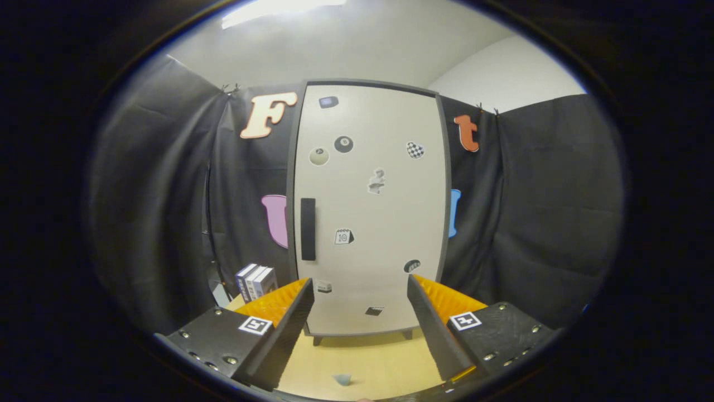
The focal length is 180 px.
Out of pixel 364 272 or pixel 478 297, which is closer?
pixel 364 272

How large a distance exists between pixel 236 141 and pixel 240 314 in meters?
0.988

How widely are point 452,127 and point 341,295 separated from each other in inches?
41.83

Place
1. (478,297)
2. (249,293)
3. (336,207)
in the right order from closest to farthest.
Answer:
(336,207), (249,293), (478,297)

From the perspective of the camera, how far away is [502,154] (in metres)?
0.844

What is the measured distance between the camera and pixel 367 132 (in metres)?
0.376

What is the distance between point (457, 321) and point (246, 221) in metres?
0.931

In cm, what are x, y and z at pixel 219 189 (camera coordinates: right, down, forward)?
(-72.6, -10.9, 72.6)

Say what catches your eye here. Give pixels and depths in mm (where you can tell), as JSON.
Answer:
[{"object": "tall white cabinet", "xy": [370, 213], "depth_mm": 392}, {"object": "black vertical handle", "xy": [308, 229], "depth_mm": 372}, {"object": "wooden tabletop", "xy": [368, 358]}]

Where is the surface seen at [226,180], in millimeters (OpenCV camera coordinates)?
(-687, -161, 736)

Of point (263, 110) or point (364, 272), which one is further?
point (263, 110)

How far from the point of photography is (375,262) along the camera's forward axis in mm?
404

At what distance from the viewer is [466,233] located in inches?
35.31

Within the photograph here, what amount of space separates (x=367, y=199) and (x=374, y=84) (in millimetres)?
346

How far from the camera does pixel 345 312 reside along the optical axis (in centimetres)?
41.4

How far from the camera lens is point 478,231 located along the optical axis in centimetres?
89.3

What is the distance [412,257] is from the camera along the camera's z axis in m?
0.411

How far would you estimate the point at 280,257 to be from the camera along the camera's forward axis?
31.42 inches
